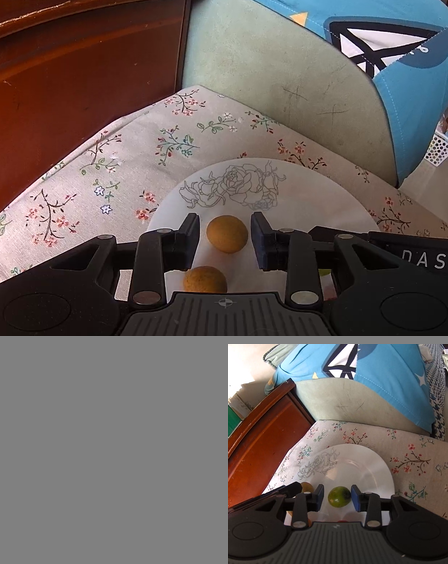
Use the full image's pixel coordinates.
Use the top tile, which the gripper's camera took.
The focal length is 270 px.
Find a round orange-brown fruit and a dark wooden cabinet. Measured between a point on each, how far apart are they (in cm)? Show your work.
Round orange-brown fruit: at (226, 234), depth ≈ 18.6 cm
Dark wooden cabinet: at (45, 67), depth ≈ 17.1 cm
Gap across the image ≈ 19.1 cm
Depth gap = 18.6 − 17.1 = 1.5 cm
Straight-line distance = √(gap across the image² + depth gap²) = √(19.1² + 1.5²) = 19.2 cm
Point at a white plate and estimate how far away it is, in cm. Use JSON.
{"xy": [302, 201], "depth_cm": 23.9}
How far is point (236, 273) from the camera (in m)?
0.18
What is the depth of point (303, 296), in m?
0.06
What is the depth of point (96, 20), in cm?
18.8
